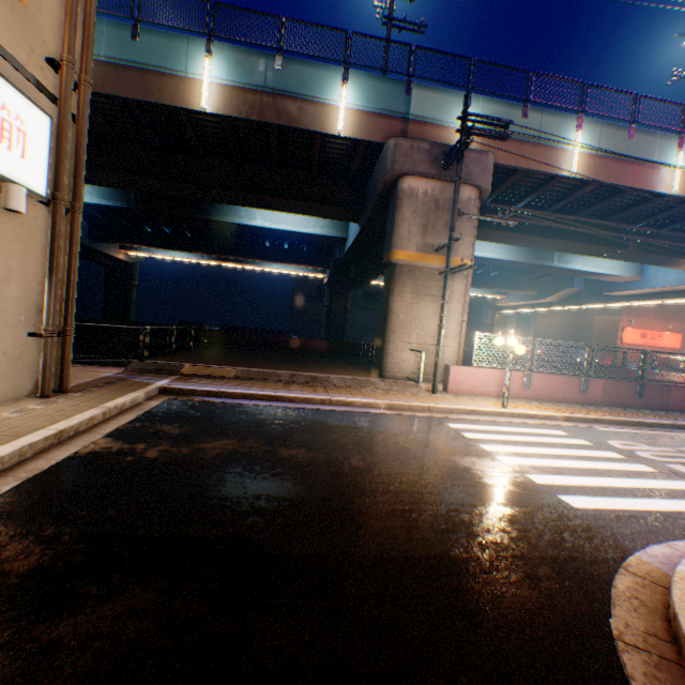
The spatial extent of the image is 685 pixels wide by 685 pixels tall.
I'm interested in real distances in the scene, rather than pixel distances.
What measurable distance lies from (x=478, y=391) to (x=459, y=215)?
610 cm

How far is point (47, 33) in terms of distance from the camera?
6.27m

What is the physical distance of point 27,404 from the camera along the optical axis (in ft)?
20.2

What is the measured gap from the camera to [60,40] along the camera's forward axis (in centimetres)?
659

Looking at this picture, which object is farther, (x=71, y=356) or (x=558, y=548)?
(x=71, y=356)

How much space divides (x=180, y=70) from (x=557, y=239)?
18.9 m

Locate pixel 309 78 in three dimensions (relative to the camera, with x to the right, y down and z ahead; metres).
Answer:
(-1.24, -9.98, 12.96)

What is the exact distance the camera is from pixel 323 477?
4836mm

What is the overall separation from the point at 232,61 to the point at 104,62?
4.41 m

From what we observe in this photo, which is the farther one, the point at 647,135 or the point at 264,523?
the point at 647,135

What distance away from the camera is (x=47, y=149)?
20.4ft

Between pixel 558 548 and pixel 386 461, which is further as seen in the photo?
pixel 386 461

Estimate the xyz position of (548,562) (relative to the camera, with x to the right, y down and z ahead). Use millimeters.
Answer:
(2058, 2197, 3422)

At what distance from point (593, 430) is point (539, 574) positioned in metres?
8.13

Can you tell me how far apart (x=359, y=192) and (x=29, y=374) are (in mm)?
14724

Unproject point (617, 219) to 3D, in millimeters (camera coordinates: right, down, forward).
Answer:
(15054, -6720, 18781)

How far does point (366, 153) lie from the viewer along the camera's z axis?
14.7 meters

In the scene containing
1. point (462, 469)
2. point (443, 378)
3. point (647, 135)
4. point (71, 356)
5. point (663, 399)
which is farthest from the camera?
point (647, 135)

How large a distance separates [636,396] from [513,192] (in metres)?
10.5

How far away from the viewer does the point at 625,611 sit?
2844 mm

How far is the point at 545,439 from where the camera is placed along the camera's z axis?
26.6 ft

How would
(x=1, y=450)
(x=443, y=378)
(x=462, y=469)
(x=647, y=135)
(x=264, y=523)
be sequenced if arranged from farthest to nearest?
(x=647, y=135), (x=443, y=378), (x=462, y=469), (x=1, y=450), (x=264, y=523)

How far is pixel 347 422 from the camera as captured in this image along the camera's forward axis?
25.8 ft
